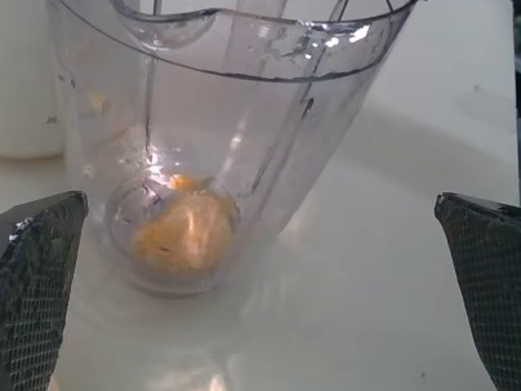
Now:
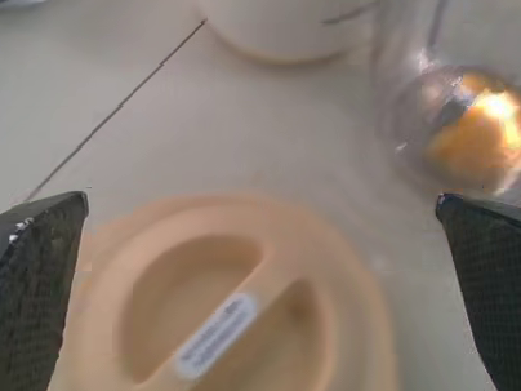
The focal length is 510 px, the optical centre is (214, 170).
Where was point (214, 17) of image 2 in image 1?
out of view
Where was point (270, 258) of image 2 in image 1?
out of view
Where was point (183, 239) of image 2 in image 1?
out of view
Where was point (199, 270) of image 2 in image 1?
out of view
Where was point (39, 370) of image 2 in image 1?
on the gripper
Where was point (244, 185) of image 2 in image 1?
out of view
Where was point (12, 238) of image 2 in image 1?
on the gripper
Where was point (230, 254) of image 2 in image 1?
out of view
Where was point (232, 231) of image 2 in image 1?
out of view
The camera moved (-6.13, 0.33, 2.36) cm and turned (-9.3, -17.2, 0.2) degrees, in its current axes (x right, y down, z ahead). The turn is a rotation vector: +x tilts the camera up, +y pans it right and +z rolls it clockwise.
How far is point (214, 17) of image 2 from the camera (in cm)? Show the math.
In image 1: out of view, so can't triangulate
Depth by eye ≈ 27.6 cm
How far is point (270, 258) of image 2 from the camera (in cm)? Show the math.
In image 1: out of view, so can't triangulate
Depth by eye ≈ 20.6 cm
